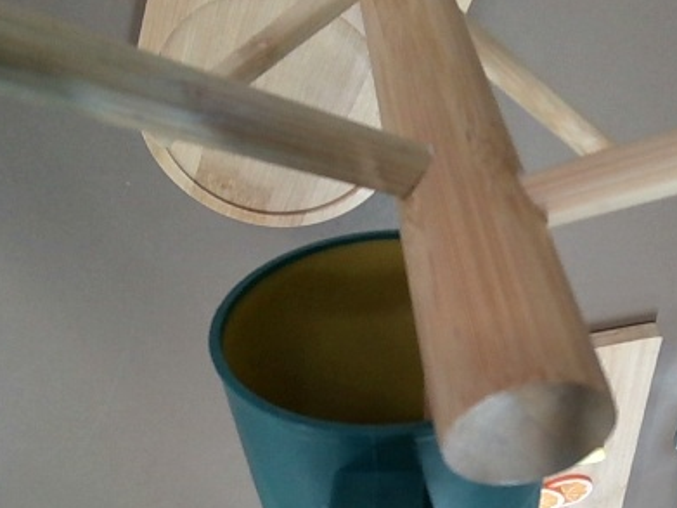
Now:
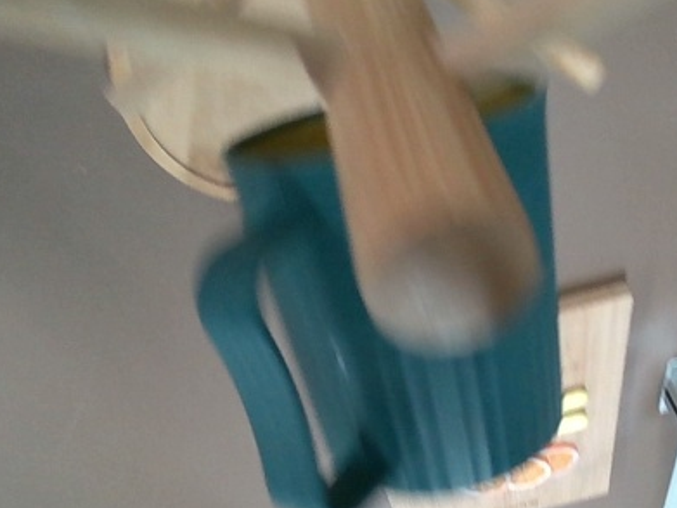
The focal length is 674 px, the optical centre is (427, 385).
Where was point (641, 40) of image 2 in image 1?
out of view
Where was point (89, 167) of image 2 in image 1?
[134, 182]
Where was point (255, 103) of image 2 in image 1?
hidden
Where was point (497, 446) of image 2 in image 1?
moved
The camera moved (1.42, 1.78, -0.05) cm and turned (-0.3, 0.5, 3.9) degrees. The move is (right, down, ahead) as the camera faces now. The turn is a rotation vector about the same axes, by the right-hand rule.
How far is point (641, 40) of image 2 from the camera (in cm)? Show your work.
Match in image 1: out of view, so can't triangulate
Estimated depth ≈ 37.6 cm
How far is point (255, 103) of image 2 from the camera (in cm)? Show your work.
Match in image 1: hidden, so can't triangulate
Estimated depth ≈ 34.8 cm
